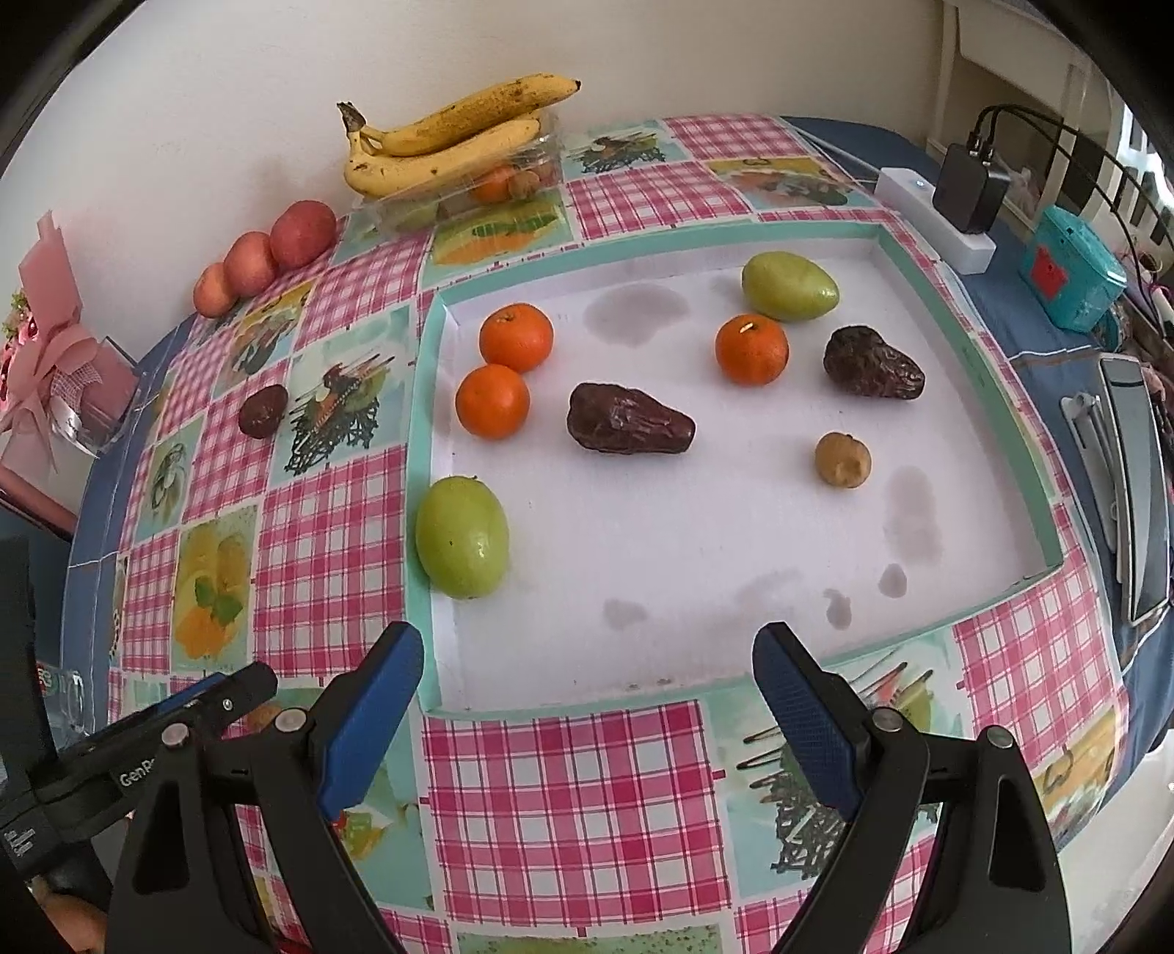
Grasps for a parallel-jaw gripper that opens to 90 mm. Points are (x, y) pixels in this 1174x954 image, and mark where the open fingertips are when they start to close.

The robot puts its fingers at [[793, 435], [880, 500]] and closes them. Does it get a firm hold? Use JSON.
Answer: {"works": true}

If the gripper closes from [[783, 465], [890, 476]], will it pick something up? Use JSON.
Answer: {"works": true}

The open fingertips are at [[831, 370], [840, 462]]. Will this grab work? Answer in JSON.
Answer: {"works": false, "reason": "finger_hits_object"}

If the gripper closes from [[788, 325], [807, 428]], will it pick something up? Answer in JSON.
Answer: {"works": false, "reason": "misses"}

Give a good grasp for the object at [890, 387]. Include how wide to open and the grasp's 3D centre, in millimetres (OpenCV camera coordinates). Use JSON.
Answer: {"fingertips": [[811, 342], [867, 423]], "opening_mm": 50, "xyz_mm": [116, -57, 177]}

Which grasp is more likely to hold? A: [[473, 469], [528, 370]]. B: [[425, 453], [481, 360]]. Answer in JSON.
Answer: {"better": "A", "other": "misses"}

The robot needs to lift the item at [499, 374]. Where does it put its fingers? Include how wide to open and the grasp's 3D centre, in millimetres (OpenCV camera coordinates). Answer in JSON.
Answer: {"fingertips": [[452, 449], [551, 385]], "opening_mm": 55, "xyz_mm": [-39, -41, 204]}

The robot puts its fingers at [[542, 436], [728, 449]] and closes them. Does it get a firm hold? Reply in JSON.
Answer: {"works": true}

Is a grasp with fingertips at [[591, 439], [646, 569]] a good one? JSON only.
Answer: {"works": false, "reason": "finger_hits_object"}

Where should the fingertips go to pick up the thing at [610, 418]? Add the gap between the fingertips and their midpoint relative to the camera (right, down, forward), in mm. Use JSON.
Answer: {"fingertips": [[602, 379], [651, 491]], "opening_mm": 61, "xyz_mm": [17, -31, 189]}

